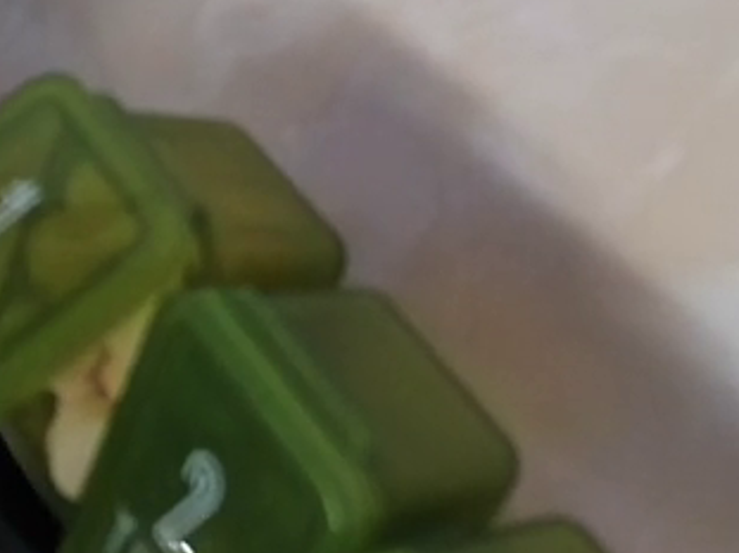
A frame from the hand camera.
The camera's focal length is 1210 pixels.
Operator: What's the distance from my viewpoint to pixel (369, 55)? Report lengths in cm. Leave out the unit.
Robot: 14.4
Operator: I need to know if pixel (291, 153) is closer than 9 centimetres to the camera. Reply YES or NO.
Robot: NO
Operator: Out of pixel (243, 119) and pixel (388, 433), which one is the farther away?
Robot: pixel (243, 119)
